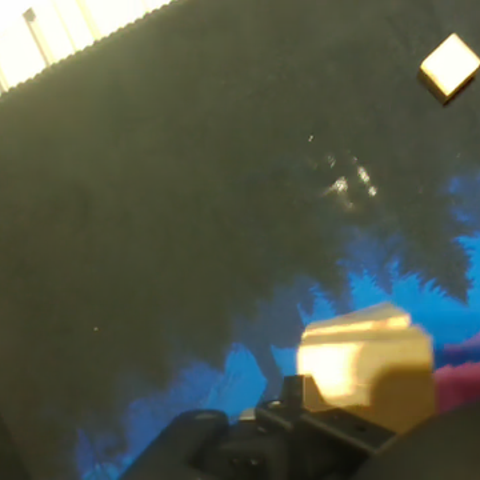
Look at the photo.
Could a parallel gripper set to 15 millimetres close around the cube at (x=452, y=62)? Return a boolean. False
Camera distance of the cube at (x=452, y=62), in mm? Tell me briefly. Maybe 434 millimetres.
